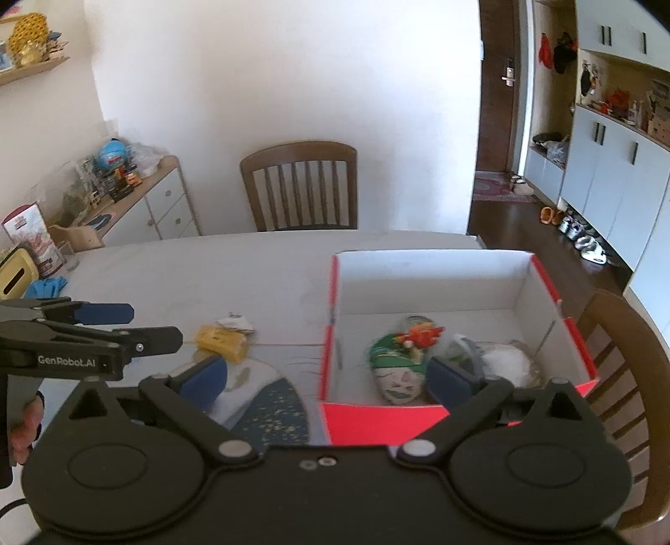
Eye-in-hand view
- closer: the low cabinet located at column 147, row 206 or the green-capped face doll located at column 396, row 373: green-capped face doll
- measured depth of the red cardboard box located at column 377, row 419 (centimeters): 24.9
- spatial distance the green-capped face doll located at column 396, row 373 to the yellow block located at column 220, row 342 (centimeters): 23.2
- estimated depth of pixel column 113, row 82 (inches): 35.1
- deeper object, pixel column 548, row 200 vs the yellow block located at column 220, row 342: pixel column 548, row 200
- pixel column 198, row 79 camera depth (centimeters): 94.5
